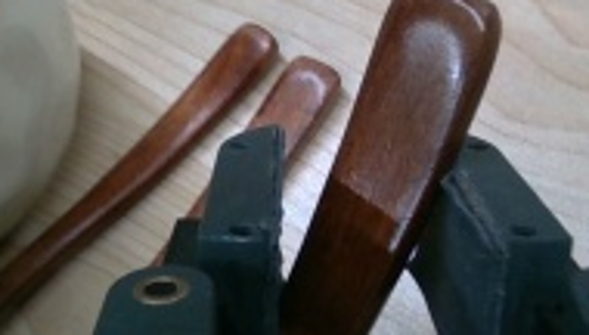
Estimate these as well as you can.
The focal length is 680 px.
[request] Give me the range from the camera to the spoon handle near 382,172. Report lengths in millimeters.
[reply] 87
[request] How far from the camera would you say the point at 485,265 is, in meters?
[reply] 0.077
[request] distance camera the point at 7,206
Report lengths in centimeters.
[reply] 15.8
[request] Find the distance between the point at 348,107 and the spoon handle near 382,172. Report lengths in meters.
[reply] 0.083
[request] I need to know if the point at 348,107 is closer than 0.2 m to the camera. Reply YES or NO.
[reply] YES
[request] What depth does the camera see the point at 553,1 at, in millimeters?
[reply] 165
